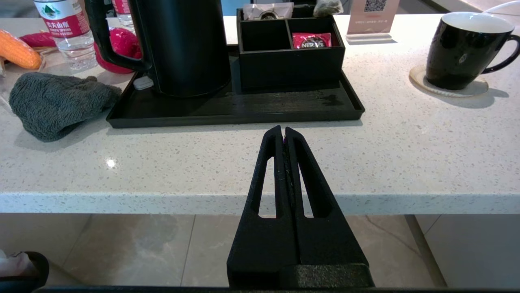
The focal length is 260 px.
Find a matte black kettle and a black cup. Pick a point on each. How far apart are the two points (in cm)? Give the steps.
Matte black kettle: pixel (187, 45), depth ≈ 35.8 cm
Black cup: pixel (459, 49), depth ≈ 38.0 cm
Difference across the image ≈ 39.4 cm
Depth difference = 38.0 - 35.8 = 2.2 cm
Distance = √(difference across the image² + depth difference²) = √(39.4² + 2.2²) = 39.5 cm
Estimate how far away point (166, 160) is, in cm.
32.0
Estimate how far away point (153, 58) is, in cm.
36.9
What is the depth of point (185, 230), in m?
1.188
